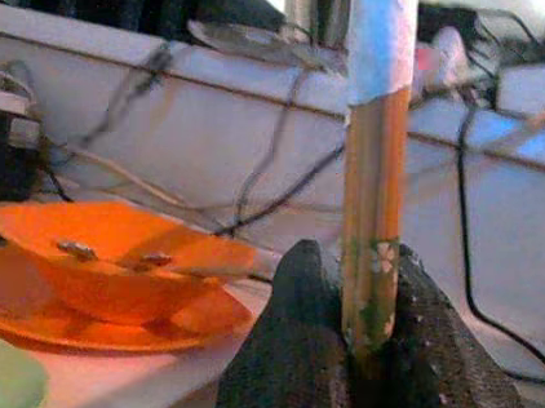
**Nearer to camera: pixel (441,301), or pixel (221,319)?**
Pixel (441,301).

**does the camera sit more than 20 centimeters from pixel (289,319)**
No.

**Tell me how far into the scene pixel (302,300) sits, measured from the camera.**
~7.1 centimeters.

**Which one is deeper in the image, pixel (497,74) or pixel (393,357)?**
Pixel (497,74).

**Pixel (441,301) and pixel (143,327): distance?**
~34.7 centimeters.

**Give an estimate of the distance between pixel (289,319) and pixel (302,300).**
~0.4 centimeters.

